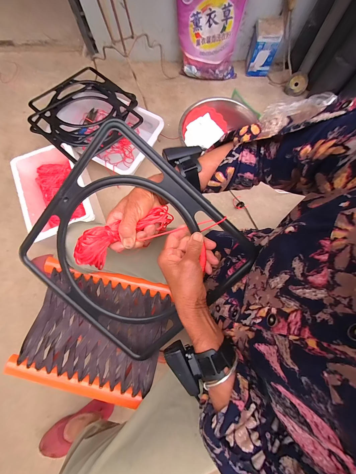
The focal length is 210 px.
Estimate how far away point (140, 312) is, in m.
0.355
